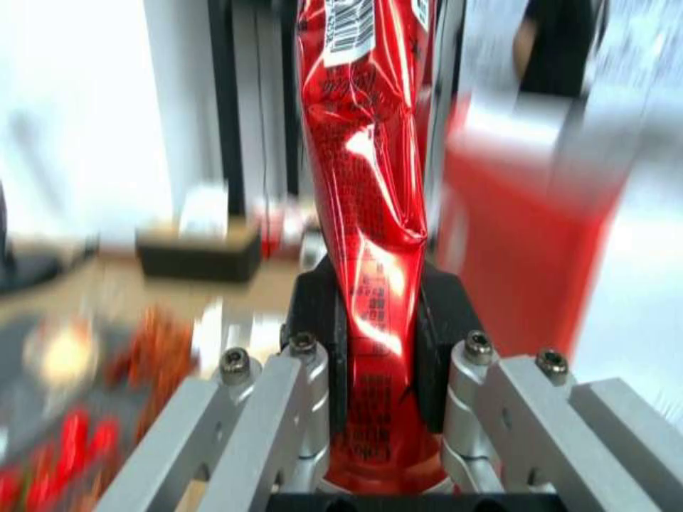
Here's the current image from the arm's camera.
The surface at (467, 55) sits deeper in the scene than the surface at (220, 281), by 142.4 centimetres.
As far as I can tell, the surface at (478, 39) is 209.4 centimetres from the camera.
Measured from the camera, the surface at (105, 229) is 80.2 centimetres away.
The scene depth at the surface at (143, 315) is 62.7 centimetres.
From the lens, the surface at (171, 299) is about 67.4 centimetres away.
Seen from the camera, the surface at (474, 37) lies at a depth of 209.5 centimetres.
Measured point to point, the surface at (467, 55) and the surface at (220, 281) are 200.7 centimetres apart.
